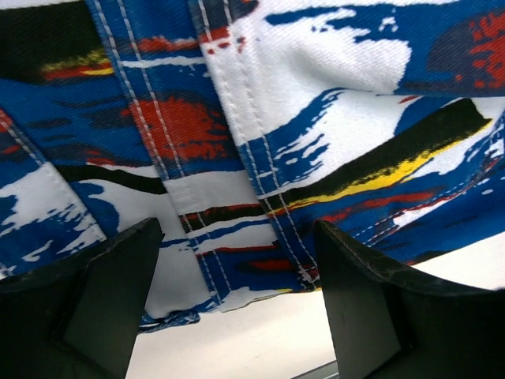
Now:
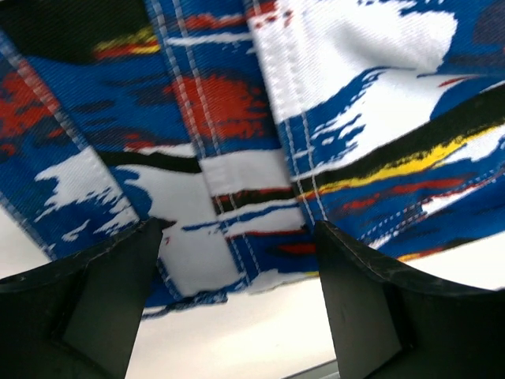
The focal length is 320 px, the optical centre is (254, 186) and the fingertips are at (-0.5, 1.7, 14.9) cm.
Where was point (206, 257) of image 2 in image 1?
[177, 275]
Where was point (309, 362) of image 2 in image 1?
[289, 372]
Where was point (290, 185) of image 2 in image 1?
[259, 202]
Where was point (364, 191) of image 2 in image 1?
[335, 206]
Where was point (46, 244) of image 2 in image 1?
[5, 266]
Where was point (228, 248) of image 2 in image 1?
[198, 266]
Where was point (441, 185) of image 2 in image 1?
[411, 198]
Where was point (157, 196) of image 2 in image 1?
[124, 210]
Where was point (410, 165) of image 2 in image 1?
[378, 180]
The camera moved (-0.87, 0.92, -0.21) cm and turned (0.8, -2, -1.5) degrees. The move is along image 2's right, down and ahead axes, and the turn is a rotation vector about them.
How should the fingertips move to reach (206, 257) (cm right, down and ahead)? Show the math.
In image 1: (177, 275)
Lens distortion: small
Without the rotation = (177, 275) rotated by (-0.8, 2, 1.5) degrees = (186, 277)
Disparity in x = 186 - 206 = -20 px
Pixels from centre = 186 - 254 = -68 px
Depth = (focal length * move right - pixels from centre * move ahead) / disparity = (320 * (-0.87) - (-68) * (-0.21)) / (-20) = (-278.4 - 14.28) / (-20) = -292.68 / (-20) = 14.6 cm
Right of the camera = (x - centre x) * depth / focal length = (206 - 254) * 14.6 / 320 = -2.2 cm
Down from the camera = (y - centre y) * depth / focal length = (257 - 186) * 14.6 / 320 = 3.2 cm
Offset = (right, down, depth) - fingertips = (-2.2, 3.2, 14.6) - (-0.5, 1.7, 14.9) = (-1.7, 1.5, -0.3) cm
Between the fingers? yes
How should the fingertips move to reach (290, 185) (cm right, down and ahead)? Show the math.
In image 1: (259, 202)
Lens distortion: small
Without the rotation = (259, 202) rotated by (-0.8, 2, 1.5) degrees = (270, 207)
Disparity in y = 207 - 185 = 22 px
Pixels from centre = 207 - 186 = 21 px
Depth = (focal length * move down - pixels from centre * move ahead) / disparity = (320 * 0.92 - 21 * (-0.21)) / 22 = (294.4 - (-4.41)) / 22 = 298.81 / 22 = 13.6 cm
Right of the camera = (x - centre x) * depth / focal length = (290 - 254) * 13.6 / 320 = 1.5 cm
Down from the camera = (y - centre y) * depth / focal length = (185 - 186) * 13.6 / 320 = 0.0 cm
Offset = (right, down, depth) - fingertips = (1.5, 0.0, 13.6) - (-0.5, 1.7, 14.9) = (2.0, -1.7, -1.3) cm
Between the fingers? no
